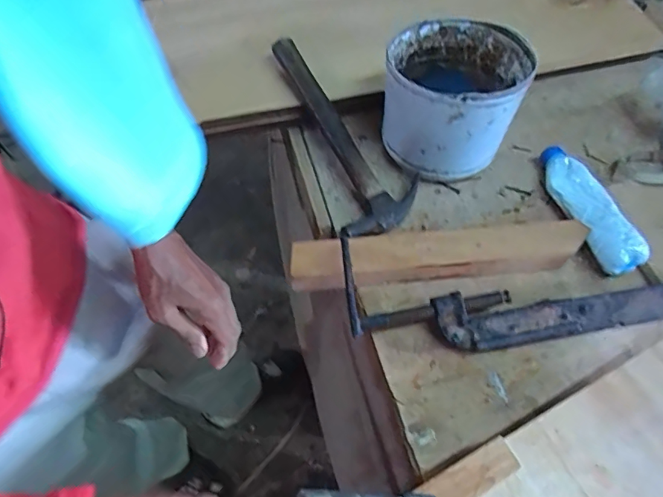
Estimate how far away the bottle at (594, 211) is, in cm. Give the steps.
Opposite edges: (547, 147), (634, 269)
Real span across the line of sight: about 18.9 cm
Span in pixels = sqrt((634 - 547)^2 + (269 - 147)^2) = 150 px
Focal length: about 480 px
Depth = focal length * real span / span in pixels = 480 * 18.9 / 150 = 60.5 cm
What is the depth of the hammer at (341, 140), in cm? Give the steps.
Opposite edges: (288, 37), (366, 234)
Real span across the line of sight: about 29.2 cm
Span in pixels = sqrt((366 - 288)^2 + (234 - 37)^2) = 212 px
Depth = focal length * real span / span in pixels = 480 * 29.2 / 212 = 66.1 cm
